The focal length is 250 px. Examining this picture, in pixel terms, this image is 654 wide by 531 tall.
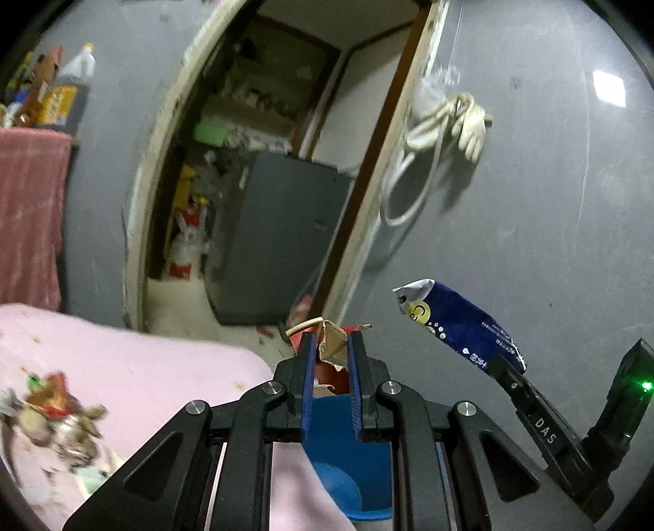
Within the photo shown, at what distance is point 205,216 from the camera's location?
1416 millimetres

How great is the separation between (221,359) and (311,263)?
990 mm

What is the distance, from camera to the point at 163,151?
0.486m

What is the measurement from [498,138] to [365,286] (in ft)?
2.367

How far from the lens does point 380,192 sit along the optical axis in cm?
82.0

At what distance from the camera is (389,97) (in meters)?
0.790

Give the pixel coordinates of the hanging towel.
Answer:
(31, 213)

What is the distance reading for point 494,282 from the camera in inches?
22.51

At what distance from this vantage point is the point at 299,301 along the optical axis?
1.274 metres

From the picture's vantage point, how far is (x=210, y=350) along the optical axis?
29.4 cm

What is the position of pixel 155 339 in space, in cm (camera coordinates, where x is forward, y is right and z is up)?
(26.6, -22.8, -8.4)

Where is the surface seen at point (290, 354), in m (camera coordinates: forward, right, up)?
(1.144, -0.184, -0.376)

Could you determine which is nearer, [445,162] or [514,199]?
[514,199]

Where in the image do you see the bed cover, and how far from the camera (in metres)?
(135, 368), 0.202 metres

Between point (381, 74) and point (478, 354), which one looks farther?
point (381, 74)

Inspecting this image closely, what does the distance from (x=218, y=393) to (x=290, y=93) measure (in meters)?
2.076

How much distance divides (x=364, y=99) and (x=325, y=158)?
477 mm

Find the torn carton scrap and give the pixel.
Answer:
[333, 341]

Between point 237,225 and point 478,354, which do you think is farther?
point 237,225

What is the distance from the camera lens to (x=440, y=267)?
732 mm
